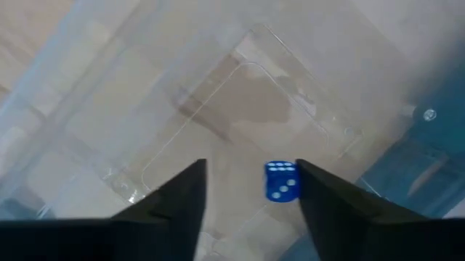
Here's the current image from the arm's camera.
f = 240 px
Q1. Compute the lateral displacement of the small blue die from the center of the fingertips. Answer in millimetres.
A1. Right: 11 mm.

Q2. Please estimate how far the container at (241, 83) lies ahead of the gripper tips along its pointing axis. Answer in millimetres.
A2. 106 mm.

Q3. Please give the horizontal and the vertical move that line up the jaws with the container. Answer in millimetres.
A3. Left: 2 mm; up: 22 mm.

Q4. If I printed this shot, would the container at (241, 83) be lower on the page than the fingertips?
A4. No.

